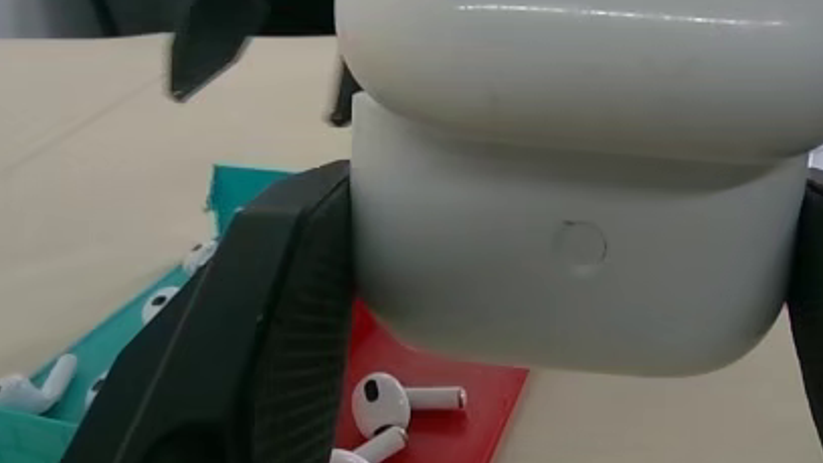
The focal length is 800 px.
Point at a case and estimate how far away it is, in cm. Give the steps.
Position in the image: (603, 156)
Endpoints: (353, 121), (804, 167)
Span in pixels = √((804 − 353)² + (167 − 121)²) = 453 px
Actual span ≈ 4.9 cm
Depth = focal length × actual span ÷ span in pixels = 800 × 4.9 ÷ 453 = 8.7 cm
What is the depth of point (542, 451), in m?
0.23
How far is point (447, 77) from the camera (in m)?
0.07
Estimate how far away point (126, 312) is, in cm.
29.3
